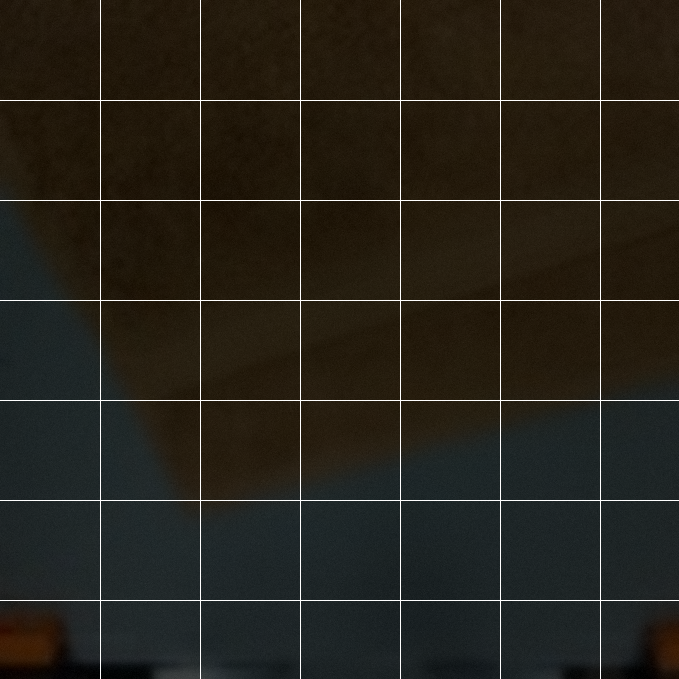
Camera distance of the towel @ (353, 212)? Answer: 12.0 inches.
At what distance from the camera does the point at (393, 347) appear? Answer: 12.9 inches.
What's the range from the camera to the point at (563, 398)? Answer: 13.3 inches.
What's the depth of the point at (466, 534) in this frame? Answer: 14.4 inches.
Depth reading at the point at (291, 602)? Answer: 15.0 inches.
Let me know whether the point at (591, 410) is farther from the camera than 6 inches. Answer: Yes.
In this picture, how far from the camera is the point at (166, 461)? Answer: 13.8 inches.
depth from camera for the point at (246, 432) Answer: 13.5 inches.
